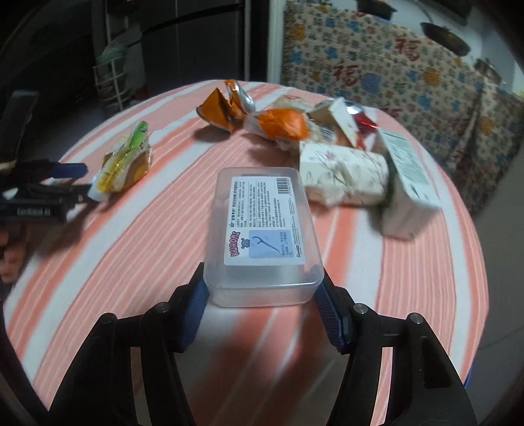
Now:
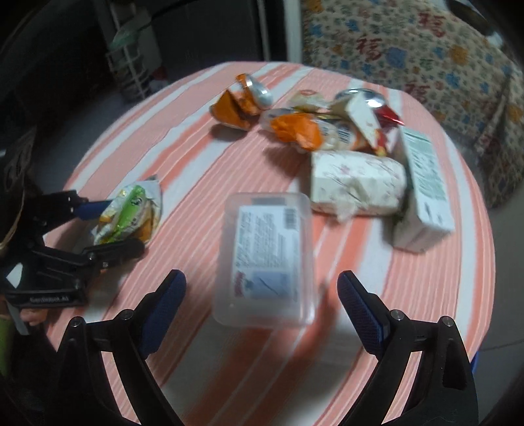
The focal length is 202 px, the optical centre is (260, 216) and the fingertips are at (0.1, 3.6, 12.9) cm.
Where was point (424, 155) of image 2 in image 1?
[403, 149]
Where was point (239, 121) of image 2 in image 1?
[225, 121]
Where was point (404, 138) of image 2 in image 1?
[383, 136]
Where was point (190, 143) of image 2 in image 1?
[172, 144]
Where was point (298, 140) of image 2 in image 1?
[286, 129]
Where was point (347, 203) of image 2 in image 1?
[334, 187]
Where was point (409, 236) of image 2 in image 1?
[398, 220]
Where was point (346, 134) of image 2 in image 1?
[328, 132]
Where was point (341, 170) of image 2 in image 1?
[327, 157]
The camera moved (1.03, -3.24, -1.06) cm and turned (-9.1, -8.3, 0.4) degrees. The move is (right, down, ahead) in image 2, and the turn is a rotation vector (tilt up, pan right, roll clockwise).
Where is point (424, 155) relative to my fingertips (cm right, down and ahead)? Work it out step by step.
Same point in image 1: (403, 149)
Lens distortion: noticeable, but triangulation still works here
Corrected for the turn = (403, 149) rotated by (9.1, 8.3, -0.4) degrees = (466, 98)
Shift in y = 98 - 155 = -57 px
Pixels from centre = 98 - 216 = -118 px
Depth = (focal length × move down - pixels from centre × move ahead) / shift = (202 × (-3.24) - (-118) × (-1.06)) / (-57) = (-654.48 - 125.08) / (-57) = -779.56 / (-57) = 13.7 cm
Right of the camera ≈ 15.7 cm
Down from the camera ≈ -5.8 cm
Offset = (right, down, depth) - fingertips = (15.7, -5.8, 13.7) - (0.1, 3.6, 12.9) = (15.6, -9.4, 0.8) cm
Between the fingers? no
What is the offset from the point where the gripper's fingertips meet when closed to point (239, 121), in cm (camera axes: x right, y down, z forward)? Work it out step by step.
Same point in image 1: (225, 121)
Lens distortion: small
Corrected for the turn = (225, 121) rotated by (9.1, 8.3, -0.4) degrees = (252, 80)
Shift in y = 80 - 121 = -41 px
Pixels from centre = 80 - 216 = -136 px
Depth = (focal length × move down - pixels from centre × move ahead) / shift = (202 × (-3.24) - (-136) × (-1.06)) / (-41) = (-654.48 - 144.16) / (-41) = -798.64 / (-41) = 19.5 cm
Right of the camera ≈ -2.2 cm
Down from the camera ≈ -10.0 cm
Offset = (right, down, depth) - fingertips = (-2.2, -10.0, 19.5) - (0.1, 3.6, 12.9) = (-2.3, -13.6, 6.6) cm
Between the fingers? no
